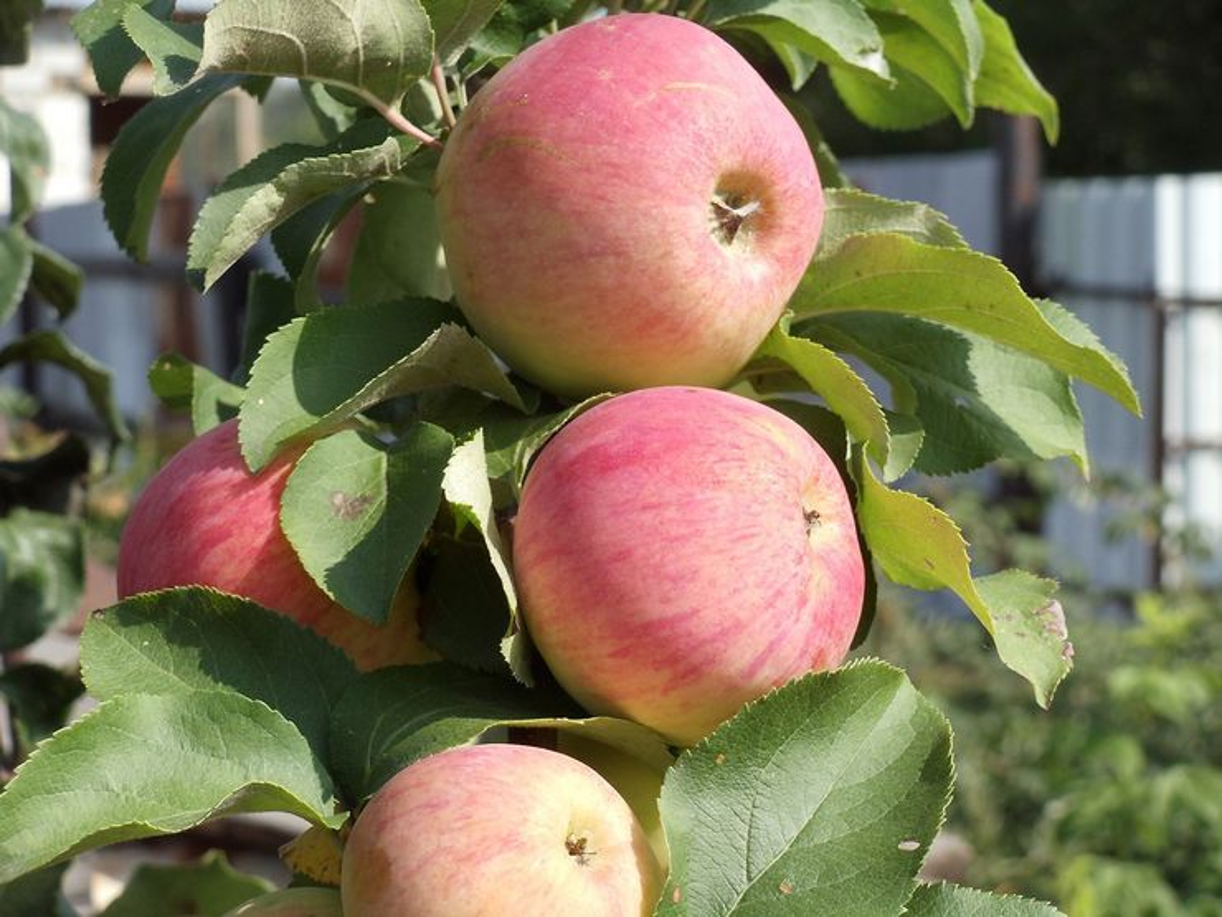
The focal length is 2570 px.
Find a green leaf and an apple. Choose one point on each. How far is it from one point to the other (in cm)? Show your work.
Green leaf: at (950, 299), depth ≈ 53.0 cm
Apple: at (628, 209), depth ≈ 49.9 cm
Gap in the image plane ≈ 6.8 cm
Depth gap = 53.0 - 49.9 = 3.1 cm
Distance = √(gap in the image plane² + depth gap²) = √(6.8² + 3.1²) = 7.5 cm
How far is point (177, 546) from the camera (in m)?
0.522
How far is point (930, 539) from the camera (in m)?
0.499
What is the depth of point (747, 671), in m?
0.483
